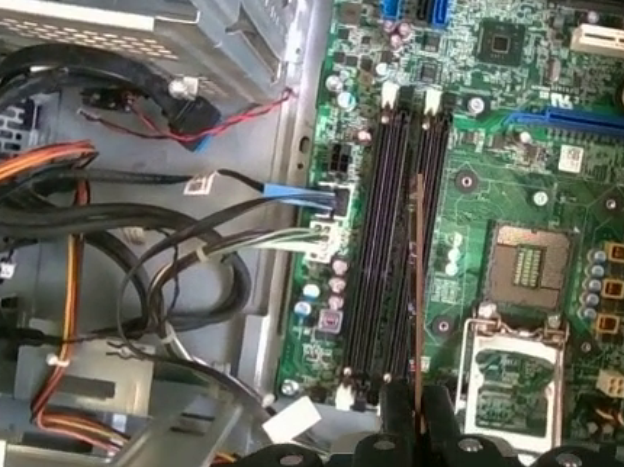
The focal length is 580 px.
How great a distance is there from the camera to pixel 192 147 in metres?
0.27

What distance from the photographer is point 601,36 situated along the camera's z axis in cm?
26.2

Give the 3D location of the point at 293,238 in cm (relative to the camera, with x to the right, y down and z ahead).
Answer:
(-0.8, 0.2, 25.5)

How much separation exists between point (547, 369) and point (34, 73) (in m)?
0.27

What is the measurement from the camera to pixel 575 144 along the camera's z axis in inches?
11.03

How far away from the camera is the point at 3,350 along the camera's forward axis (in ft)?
0.91

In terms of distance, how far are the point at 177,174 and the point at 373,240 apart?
108 millimetres

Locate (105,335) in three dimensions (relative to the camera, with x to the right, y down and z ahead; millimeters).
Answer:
(-88, 44, 257)

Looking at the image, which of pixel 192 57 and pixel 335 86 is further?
pixel 335 86

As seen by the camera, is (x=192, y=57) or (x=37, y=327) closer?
(x=192, y=57)

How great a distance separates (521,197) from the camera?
0.933ft

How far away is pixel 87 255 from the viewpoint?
1.037 feet

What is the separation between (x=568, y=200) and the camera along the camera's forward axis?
282 mm

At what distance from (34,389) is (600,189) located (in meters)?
0.29

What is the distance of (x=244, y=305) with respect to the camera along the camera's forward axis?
12.10 inches

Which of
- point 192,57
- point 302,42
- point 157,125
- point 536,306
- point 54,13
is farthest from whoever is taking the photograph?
point 302,42

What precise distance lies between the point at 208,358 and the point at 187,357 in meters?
0.04

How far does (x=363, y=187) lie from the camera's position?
0.955ft

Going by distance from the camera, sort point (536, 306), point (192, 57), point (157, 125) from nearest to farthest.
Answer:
1. point (192, 57)
2. point (157, 125)
3. point (536, 306)

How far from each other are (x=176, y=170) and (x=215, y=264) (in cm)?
5.4

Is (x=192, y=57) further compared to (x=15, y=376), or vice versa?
(x=15, y=376)

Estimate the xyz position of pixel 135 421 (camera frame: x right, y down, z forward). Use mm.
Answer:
(-93, 100, 316)

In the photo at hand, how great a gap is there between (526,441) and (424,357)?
0.06 meters
